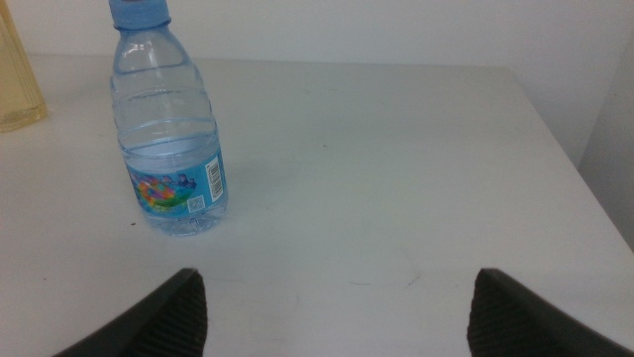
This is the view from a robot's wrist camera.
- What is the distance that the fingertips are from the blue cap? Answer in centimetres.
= 20.4
